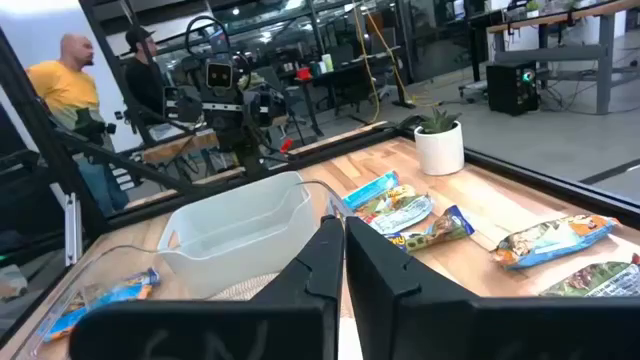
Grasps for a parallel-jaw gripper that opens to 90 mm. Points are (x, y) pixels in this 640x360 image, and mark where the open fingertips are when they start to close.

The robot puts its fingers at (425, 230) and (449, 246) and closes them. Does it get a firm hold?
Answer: Yes

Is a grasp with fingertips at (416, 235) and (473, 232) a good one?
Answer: No

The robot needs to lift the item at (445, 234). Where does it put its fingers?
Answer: [[425, 224], [461, 248]]

